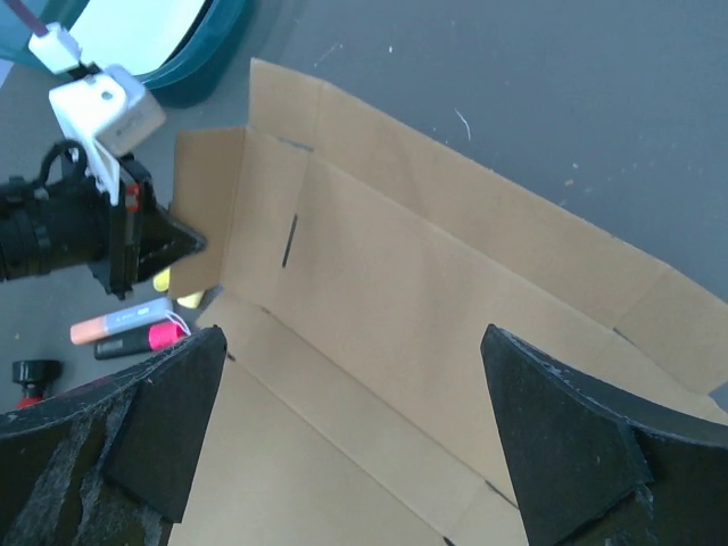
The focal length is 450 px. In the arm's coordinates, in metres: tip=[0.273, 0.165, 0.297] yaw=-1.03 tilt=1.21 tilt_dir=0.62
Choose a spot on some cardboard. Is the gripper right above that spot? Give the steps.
Cardboard: pixel (367, 250)
Spot straight below the gripper: (417, 393)
Offset right in the picture ≈ -0.032 m
Offset up in the picture ≈ 0.110 m
Picture right, in the arm's axes = (cos(yaw), sin(yaw)) = (cos(-1.03), sin(-1.03)) = (0.515, -0.857)
Picture up, in the arm's axes = (-sin(yaw), cos(yaw)) = (0.857, 0.515)
Move = offset right · picture right + offset up · picture up = -0.032 · (0.515, -0.857) + 0.110 · (0.857, 0.515) = (0.078, 0.084) m
Goal = tip + move = (0.273, 0.165) + (0.078, 0.084) = (0.351, 0.249) m
Length of the move = √(0.078² + 0.084²) = 0.115 m
Lined up (within 0.02 m)? 0.115 ≥ 0.02, so no
